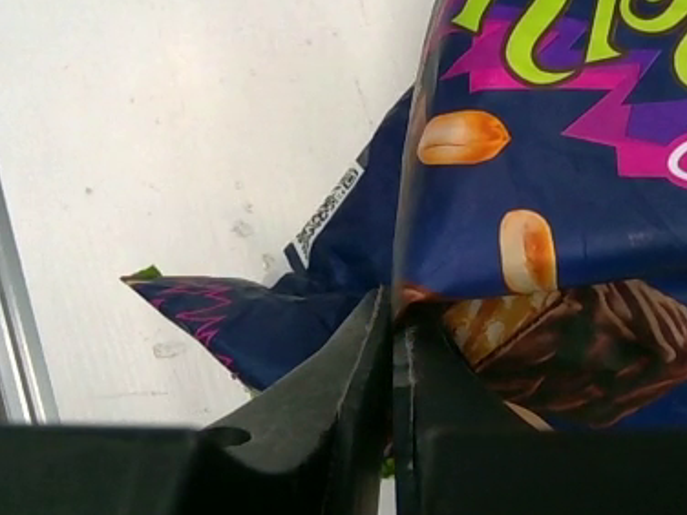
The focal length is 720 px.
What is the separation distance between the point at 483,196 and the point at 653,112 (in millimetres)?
32

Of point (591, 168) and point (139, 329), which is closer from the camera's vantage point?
point (591, 168)

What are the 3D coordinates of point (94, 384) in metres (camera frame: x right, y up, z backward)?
(-0.092, -0.047, -0.280)

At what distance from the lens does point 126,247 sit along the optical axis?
0.272m

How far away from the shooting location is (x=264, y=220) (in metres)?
0.247

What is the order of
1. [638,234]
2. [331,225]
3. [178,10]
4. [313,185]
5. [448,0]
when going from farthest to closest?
[178,10] > [313,185] > [331,225] > [448,0] > [638,234]

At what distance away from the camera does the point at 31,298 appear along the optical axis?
29.2cm

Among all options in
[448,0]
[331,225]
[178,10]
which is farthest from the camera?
[178,10]

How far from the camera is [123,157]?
0.891 ft

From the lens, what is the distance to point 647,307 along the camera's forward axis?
12.1cm

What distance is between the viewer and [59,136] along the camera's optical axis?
11.17 inches

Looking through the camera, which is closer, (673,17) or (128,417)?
(673,17)

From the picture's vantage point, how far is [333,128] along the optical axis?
0.235 metres

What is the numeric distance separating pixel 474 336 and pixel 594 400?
0.026m

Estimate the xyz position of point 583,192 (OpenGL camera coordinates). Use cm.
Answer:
(4.0, 1.1, -11.4)

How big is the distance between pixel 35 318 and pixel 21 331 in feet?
0.036

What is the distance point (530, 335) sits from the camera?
0.411 ft

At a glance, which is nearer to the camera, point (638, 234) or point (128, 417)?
point (638, 234)

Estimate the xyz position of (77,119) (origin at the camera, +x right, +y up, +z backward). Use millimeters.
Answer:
(-100, 52, -280)

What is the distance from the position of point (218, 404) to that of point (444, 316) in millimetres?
151

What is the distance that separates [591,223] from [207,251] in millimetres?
169

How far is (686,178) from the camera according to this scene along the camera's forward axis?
0.364 ft
